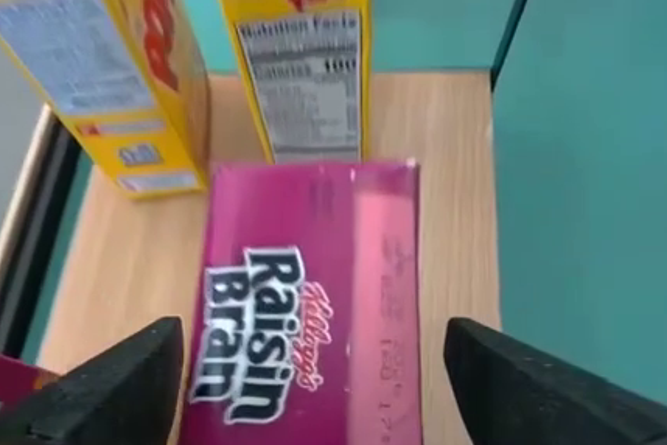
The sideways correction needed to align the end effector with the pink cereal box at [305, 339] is 0.004 m to the left.
